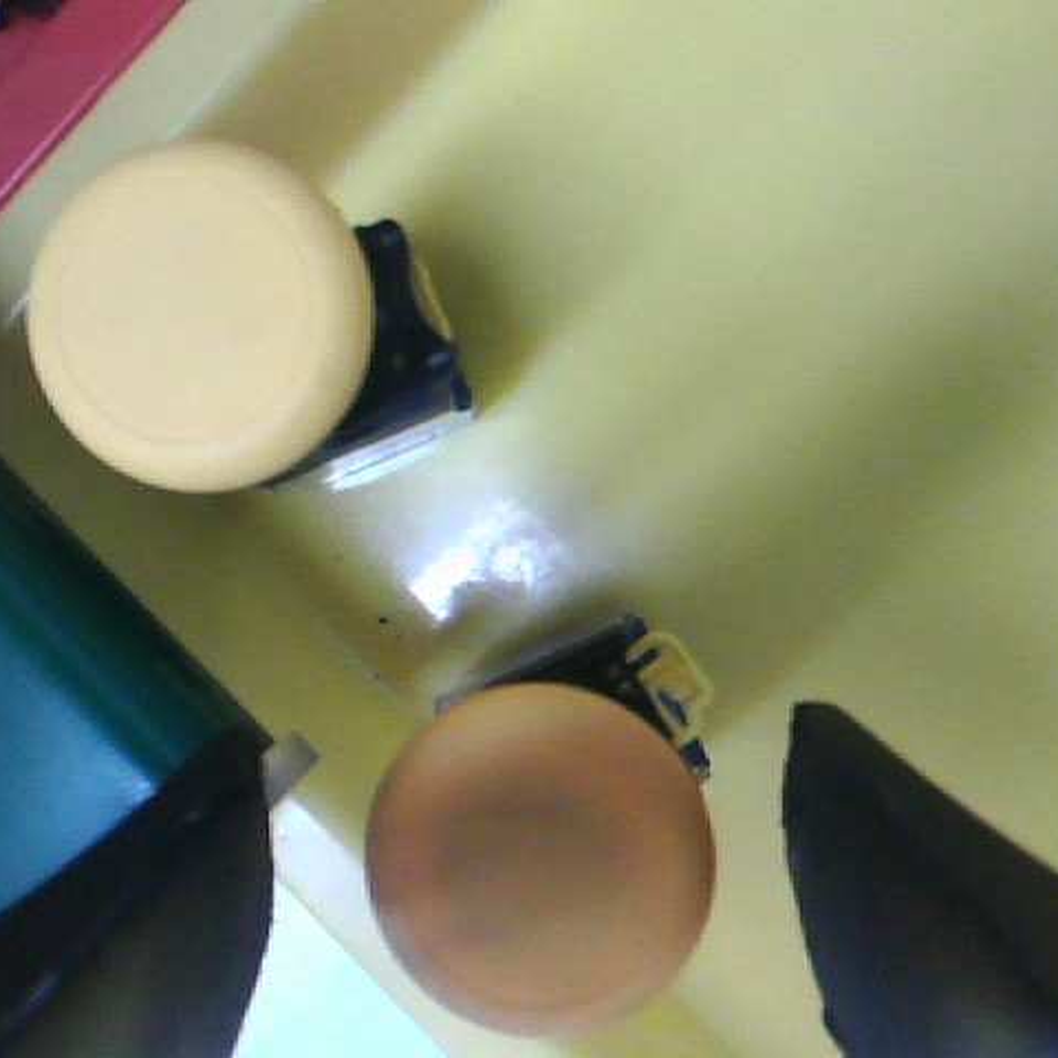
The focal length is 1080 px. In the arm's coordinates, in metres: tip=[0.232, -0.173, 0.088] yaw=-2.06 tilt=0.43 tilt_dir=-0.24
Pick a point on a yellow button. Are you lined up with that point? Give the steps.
Yellow button: at (541, 856)
Going straight down, the gripper lands at: (541, 801)
Gap right in the picture ~ 0.001 m
Gap up in the picture ~ -0.005 m
Picture right, in the arm's axes = (cos(yaw), sin(yaw)) = (cos(-2.06), sin(-2.06)) = (-0.470, -0.883)
Picture up, in the arm's axes = (-sin(yaw), cos(yaw)) = (0.883, -0.470)
Move = gap right * picture right + gap up * picture up = 0.001 * (-0.470, -0.883) + (-0.005) * (0.883, -0.470) = (-0.005, 0.001) m
Target = tip + move = (0.232, -0.173) + (-0.005, 0.001) = (0.227, -0.172) m
Distance to move = sqrt((-0.005)**2 + 0.001**2) = 0.005 m
Lined up (within 0.02 m)? 0.005 < 0.02, so yes
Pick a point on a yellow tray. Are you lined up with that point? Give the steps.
Yellow tray: at (873, 331)
Going straight down, the gripper lands at: (541, 801)
Gap right in the picture ~ 0.052 m
Gap up in the picture ~ 0.064 m
Picture right, in the arm's axes = (cos(yaw), sin(yaw)) = (cos(-2.06), sin(-2.06)) = (-0.470, -0.883)
Picture up, in the arm's axes = (-sin(yaw), cos(yaw)) = (0.883, -0.470)
Move = gap right * picture right + gap up * picture up = 0.052 * (-0.470, -0.883) + 0.064 * (0.883, -0.470) = (0.032, -0.076) m
Target = tip + move = (0.232, -0.173) + (0.032, -0.076) = (0.264, -0.249) m
Distance to move = sqrt(0.032**2 + (-0.076)**2) = 0.082 m
Lined up (within 0.02 m)? 0.082 >= 0.02, so no
